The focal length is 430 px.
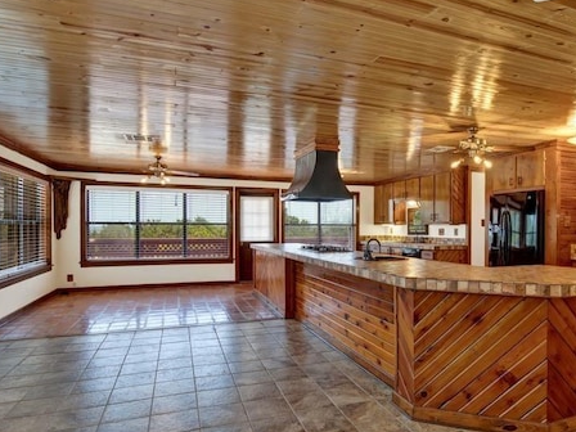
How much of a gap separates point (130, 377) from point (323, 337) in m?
1.93

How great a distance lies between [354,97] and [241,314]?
11.7 ft

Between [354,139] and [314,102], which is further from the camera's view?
[354,139]

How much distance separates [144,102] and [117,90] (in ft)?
1.03

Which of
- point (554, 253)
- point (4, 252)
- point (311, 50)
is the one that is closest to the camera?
point (311, 50)

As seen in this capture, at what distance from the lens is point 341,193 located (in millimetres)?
5081

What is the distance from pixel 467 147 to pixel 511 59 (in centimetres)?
160

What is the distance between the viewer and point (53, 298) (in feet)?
24.5

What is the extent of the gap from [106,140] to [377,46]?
13.2ft

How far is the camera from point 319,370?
362 cm

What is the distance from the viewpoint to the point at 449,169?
699 centimetres

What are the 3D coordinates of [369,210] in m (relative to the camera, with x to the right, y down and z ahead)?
(1.90, -0.13, 9.71)

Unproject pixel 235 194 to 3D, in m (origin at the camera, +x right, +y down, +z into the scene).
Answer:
(-1.03, -0.43, 8.93)

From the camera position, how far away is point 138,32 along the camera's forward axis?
246cm

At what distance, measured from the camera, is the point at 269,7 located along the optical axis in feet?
6.95

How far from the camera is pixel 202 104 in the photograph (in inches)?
150

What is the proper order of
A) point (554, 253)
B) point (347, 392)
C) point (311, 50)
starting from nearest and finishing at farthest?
point (311, 50), point (347, 392), point (554, 253)

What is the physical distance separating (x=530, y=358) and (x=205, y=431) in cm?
200

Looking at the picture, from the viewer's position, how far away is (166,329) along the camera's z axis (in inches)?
204

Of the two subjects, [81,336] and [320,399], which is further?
[81,336]

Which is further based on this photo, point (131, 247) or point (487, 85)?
point (131, 247)

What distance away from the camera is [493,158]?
19.3 feet

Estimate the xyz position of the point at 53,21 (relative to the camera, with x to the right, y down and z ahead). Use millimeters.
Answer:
(-1205, -1012, 2372)
